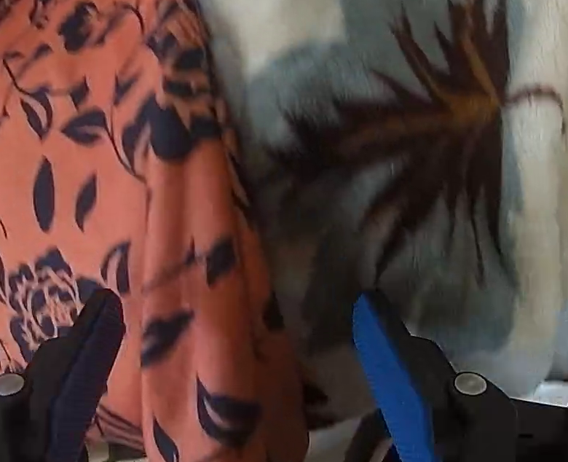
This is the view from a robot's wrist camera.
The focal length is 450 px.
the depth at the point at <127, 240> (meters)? about 0.161 meters
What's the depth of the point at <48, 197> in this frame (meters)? about 0.180 meters
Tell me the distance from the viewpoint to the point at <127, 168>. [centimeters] about 15.8 centimeters
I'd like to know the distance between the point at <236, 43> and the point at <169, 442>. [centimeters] about 12.0 centimeters
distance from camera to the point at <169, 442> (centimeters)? about 11.9 centimeters
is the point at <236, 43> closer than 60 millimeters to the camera no
